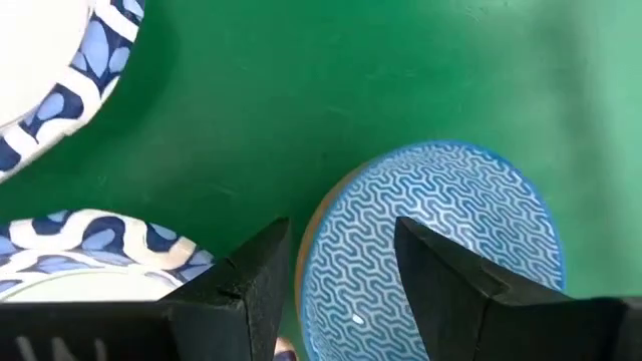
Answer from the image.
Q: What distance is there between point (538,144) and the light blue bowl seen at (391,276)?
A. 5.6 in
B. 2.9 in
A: A
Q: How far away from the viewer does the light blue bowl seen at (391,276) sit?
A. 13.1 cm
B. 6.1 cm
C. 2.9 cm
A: A
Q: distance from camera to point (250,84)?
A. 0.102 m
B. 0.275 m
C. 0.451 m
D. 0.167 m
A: D
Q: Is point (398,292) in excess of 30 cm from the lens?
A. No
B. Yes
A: A
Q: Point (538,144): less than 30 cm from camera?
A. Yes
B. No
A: A
